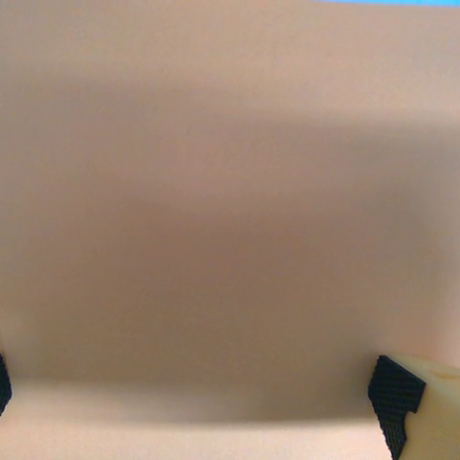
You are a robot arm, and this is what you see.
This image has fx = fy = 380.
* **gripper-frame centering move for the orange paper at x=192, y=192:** right by 0.1 cm, then up by 4.4 cm
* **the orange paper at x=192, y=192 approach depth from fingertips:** 1.0 cm
